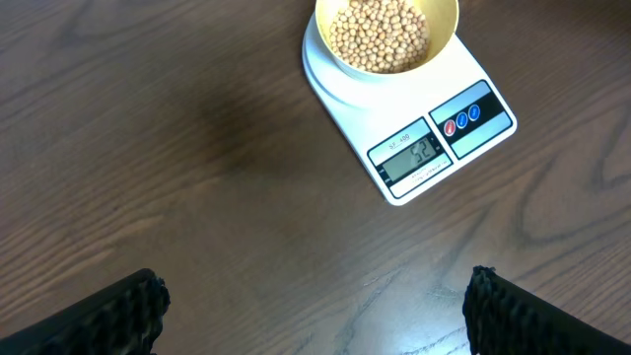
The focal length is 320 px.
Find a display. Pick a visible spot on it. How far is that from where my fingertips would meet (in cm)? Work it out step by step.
Where the fingertips would meet: at (315, 290), depth ≈ 9.5 cm
Display: at (419, 152), depth ≈ 31.1 cm
Forward = object depth - fingertip depth = 31.1 - 9.5 = 21.6 cm
Right of the fingertips ≈ 9.9 cm
Down from the fingertips ≈ -5.8 cm
Straight-line distance = √(forward² + right² + down²) = √(21.6² + 9.9² + (-5.8)²) = 24.5 cm
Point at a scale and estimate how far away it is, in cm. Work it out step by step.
Pixel: (419, 124)
Edge pixels: (337, 124), (462, 42)
Size in pixels = √((462 - 337)² + (124 - 42)²) = 149 px
Real size ≈ 15.2 cm
Distance from the camera = focal length · real size / size in pixels = 320 · 15.2 / 149 = 32.6 cm
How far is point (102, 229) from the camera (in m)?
0.33
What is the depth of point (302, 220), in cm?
32.1
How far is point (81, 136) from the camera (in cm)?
34.9
